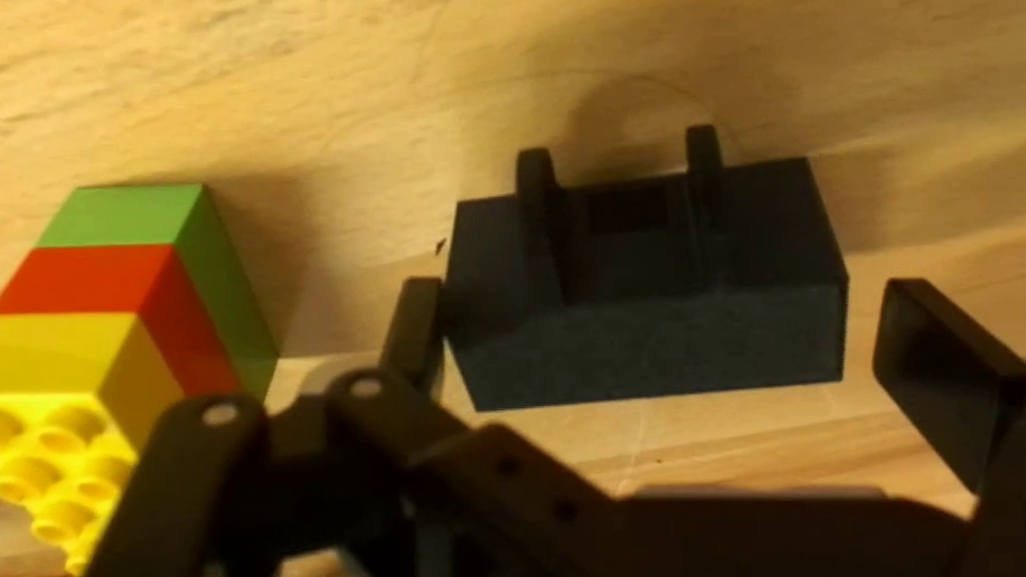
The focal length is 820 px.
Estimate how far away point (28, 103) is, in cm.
17.5
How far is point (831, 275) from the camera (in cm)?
14.1
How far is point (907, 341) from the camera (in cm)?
15.0
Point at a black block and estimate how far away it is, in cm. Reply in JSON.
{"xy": [652, 286], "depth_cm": 14.5}
